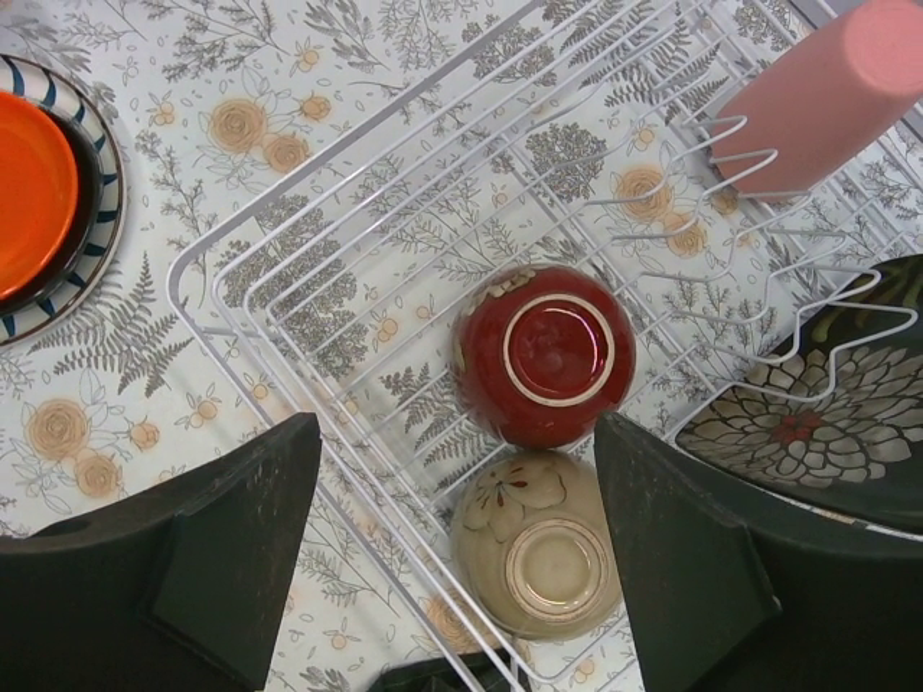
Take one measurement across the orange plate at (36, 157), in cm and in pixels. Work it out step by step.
Actual size ≈ 10.5 cm
Edges: (38, 108), (38, 273)
Size in pixels = 273 - 108 = 165 px
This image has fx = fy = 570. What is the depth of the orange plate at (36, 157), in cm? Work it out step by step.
Depth = focal length * actual size / size in pixels = 570 * 10.5 / 165 = 36.3 cm
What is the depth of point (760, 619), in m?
0.068
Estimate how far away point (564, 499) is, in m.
0.303
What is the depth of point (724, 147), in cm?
35.3
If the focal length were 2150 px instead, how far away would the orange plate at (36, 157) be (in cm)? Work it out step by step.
Depth = focal length * actual size / size in pixels = 2150 * 10.5 / 165 = 136.8 cm
